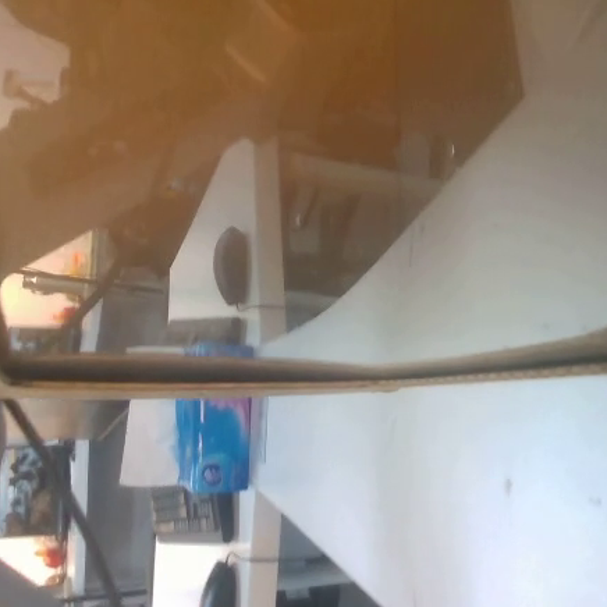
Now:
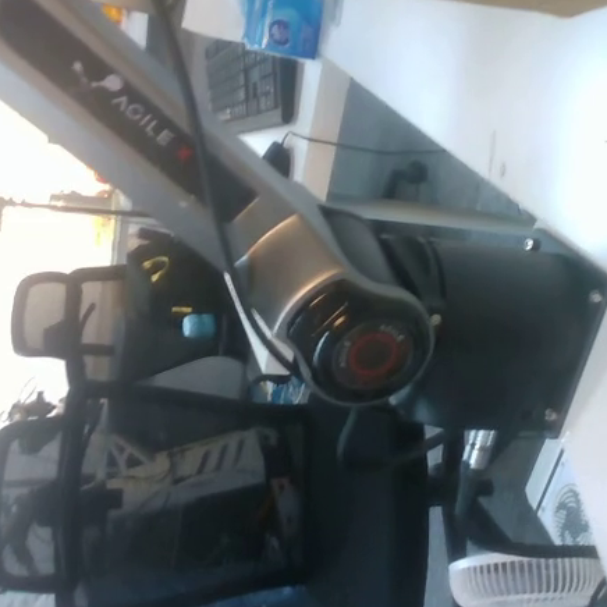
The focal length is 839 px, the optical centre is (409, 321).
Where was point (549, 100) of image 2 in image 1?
[455, 576]
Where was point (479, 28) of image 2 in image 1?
[386, 494]
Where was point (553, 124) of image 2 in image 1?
[463, 600]
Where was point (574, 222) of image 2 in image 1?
out of view
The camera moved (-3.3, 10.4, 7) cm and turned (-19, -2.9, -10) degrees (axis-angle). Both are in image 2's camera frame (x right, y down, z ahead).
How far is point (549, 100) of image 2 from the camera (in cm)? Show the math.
Same point in image 1: (455, 576)
Lens distortion: small
With the camera's turn undone = (455, 576) rotated by (19, 2.9, 10) degrees = (476, 299)
Parallax in y = 299 − 100 = 199 px
Pixels from centre = 299 − 321 = -22 px
Depth = (focal length × move down − pixels from centre × move ahead) / parallax = (839 × 10.4 − (-22) × 7) / 199 = (8725.6 − (-154)) / 199 = 8879.6 / 199 = 44.6 cm
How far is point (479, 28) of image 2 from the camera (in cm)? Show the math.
Same point in image 1: (386, 494)
Lens distortion: small
With the camera's turn undone = (386, 494) rotated by (19, 2.9, 10) degrees = (424, 211)
Parallax in y = 211 − 28 = 183 px
Pixels from centre = 211 − 321 = -110 px
Depth = (focal length × move down − pixels from centre × move ahead) / parallax = (839 × 10.4 − (-110) × 7) / 183 = (8725.6 − (-770)) / 183 = 9495.6 / 183 = 51.9 cm
